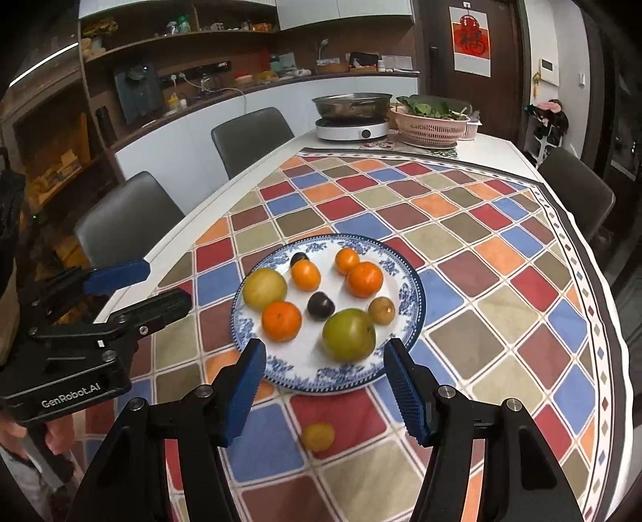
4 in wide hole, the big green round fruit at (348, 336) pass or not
yes
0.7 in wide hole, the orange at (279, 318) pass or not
no
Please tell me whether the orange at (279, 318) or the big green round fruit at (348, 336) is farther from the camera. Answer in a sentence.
Between the orange at (279, 318) and the big green round fruit at (348, 336), the more distant from the lens is the orange.
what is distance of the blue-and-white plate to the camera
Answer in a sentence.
Relative to the camera, the blue-and-white plate sits at a depth of 8.9 in.
